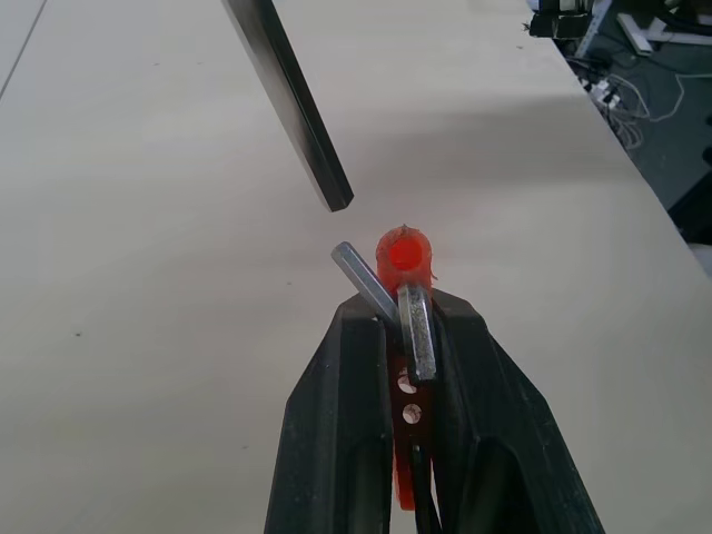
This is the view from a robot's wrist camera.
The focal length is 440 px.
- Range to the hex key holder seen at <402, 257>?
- 0.084 m.
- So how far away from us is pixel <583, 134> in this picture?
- 0.284 m.
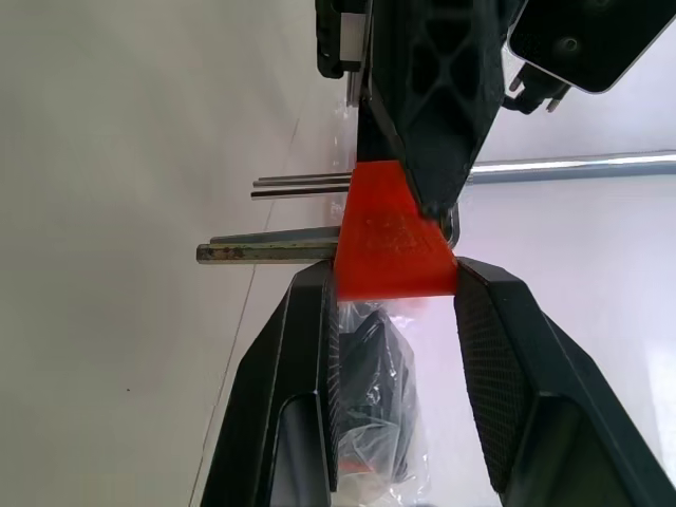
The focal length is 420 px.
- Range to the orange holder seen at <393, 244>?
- 0.098 m.
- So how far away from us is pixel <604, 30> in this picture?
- 0.125 m.
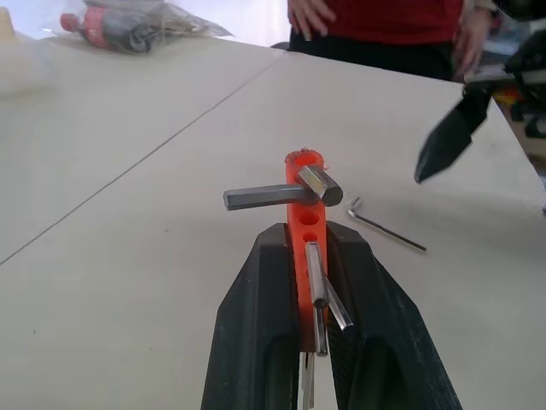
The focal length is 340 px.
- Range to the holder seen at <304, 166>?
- 0.085 m.
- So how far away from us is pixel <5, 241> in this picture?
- 0.219 m.
